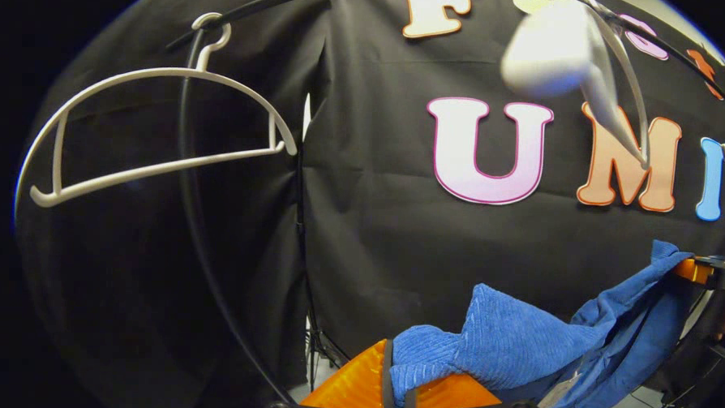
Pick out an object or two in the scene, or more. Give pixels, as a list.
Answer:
- bare white hanger [155,133]
- blue cloth [520,344]

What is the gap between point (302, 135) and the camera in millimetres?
744

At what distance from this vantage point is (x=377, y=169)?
0.70 meters

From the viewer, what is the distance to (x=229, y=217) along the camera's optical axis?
57.1 centimetres

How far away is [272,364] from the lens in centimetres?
71.2

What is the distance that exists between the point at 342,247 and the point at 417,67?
628mm

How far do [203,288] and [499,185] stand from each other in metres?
0.75

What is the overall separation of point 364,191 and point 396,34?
1.847 feet

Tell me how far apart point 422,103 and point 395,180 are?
0.814 ft

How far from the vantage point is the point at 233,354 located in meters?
0.56

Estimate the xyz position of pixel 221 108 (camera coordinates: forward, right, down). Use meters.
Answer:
(0.461, -0.305, -0.234)

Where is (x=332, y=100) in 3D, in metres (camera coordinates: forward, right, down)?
(0.708, -0.097, -0.347)

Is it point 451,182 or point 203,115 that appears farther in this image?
point 451,182

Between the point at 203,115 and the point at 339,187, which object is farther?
the point at 339,187

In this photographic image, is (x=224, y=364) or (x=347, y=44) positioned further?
(x=347, y=44)

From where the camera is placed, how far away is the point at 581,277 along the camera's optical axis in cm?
46.9

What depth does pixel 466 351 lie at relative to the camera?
3.64 inches

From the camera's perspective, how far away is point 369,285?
728 mm
